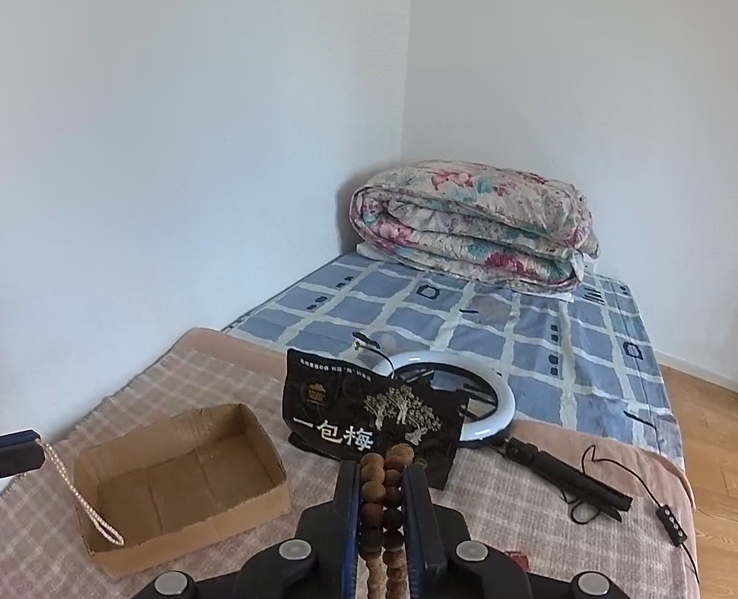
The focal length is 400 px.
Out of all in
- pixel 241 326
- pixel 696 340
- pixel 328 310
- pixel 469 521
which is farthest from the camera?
pixel 696 340

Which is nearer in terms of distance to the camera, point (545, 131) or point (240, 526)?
point (240, 526)

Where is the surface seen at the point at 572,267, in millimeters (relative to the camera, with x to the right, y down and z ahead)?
(588, -112, 1065)

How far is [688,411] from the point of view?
1151mm

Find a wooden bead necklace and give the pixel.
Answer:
[385,540]

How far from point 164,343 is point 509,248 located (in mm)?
968

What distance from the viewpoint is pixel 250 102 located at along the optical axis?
0.789 meters

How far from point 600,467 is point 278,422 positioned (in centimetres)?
51.3

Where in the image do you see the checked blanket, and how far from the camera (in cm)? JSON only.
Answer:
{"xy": [566, 540], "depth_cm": 39.7}

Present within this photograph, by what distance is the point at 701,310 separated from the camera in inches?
50.31

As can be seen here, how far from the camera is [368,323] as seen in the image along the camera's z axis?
91.0 cm

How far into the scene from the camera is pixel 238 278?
0.908 m

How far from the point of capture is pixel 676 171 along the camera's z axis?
1161mm

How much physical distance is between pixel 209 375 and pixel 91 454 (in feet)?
0.950

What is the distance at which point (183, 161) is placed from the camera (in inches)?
26.49

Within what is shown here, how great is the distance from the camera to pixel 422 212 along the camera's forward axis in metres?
1.191

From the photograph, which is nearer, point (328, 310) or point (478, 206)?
point (328, 310)

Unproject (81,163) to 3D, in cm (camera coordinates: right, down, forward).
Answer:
(-43.4, -23.0, 47.5)

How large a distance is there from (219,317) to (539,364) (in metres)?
0.722
